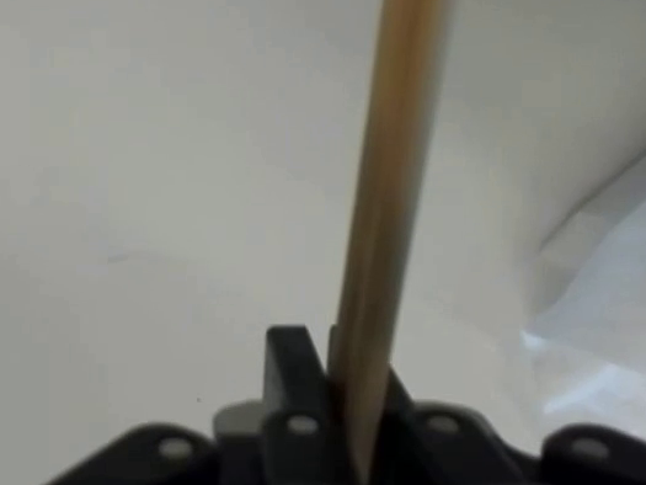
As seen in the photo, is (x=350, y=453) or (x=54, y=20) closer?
(x=350, y=453)

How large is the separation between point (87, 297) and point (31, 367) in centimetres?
3.3

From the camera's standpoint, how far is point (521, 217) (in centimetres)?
23.7

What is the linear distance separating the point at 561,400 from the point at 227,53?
128mm

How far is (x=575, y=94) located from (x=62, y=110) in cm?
12.4

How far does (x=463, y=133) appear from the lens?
0.748ft

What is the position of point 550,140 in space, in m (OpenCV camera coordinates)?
(0.052, -0.024, 0.228)

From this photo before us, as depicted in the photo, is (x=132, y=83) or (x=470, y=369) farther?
(x=470, y=369)

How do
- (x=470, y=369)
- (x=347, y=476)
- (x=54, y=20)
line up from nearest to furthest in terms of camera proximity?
(x=347, y=476) → (x=54, y=20) → (x=470, y=369)

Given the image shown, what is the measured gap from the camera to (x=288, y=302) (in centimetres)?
25.1

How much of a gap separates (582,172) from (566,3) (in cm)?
4.1

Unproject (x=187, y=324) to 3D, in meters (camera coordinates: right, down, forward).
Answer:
(-0.039, 0.023, 0.256)

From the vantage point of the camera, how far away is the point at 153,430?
11.7cm

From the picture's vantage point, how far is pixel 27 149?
23.4 cm

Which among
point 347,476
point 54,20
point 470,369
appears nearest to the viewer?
point 347,476

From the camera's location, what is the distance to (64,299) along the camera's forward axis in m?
0.255

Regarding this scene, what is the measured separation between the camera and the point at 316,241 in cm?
24.2

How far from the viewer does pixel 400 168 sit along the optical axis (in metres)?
0.121

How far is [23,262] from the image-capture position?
0.250 meters

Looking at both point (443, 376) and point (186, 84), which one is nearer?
point (186, 84)

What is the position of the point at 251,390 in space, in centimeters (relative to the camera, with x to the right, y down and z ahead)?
(-2.1, 4.4, 26.5)

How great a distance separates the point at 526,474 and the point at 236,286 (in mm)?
138

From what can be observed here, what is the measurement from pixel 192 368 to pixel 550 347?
0.099 m
